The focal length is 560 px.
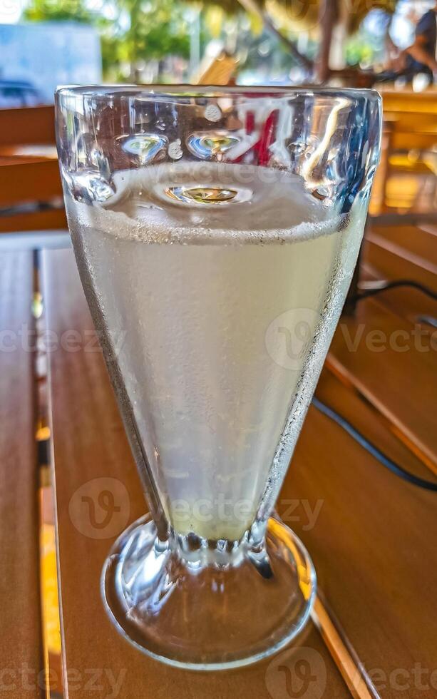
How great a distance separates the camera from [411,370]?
1.23ft

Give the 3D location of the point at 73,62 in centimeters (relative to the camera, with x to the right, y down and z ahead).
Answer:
(-103, -203, 398)

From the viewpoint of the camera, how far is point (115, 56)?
5.86 meters

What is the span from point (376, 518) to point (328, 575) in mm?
40

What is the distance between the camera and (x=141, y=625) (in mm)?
202

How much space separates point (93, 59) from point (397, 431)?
14.6 ft

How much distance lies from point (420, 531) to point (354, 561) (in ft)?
0.12

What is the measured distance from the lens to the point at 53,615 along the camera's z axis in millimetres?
200

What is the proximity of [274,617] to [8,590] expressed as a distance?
100 mm

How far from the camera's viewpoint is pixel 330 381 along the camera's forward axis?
367 millimetres

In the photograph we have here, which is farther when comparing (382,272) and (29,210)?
(29,210)

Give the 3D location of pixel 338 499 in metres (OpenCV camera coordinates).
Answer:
(0.06, 0.07, 0.26)

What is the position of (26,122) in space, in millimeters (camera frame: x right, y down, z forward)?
(-238, -281, 694)

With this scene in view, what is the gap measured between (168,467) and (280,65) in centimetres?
485

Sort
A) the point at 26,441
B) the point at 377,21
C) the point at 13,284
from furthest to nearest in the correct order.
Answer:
1. the point at 377,21
2. the point at 13,284
3. the point at 26,441

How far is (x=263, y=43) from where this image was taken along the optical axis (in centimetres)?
432

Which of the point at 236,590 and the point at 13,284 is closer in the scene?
the point at 236,590

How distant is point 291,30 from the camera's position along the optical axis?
1.58 metres

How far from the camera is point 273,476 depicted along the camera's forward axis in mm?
215

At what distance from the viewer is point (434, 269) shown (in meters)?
0.55

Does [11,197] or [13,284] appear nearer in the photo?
[13,284]

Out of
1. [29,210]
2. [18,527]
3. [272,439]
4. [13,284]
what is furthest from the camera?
[29,210]

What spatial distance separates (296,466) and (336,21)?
703 millimetres
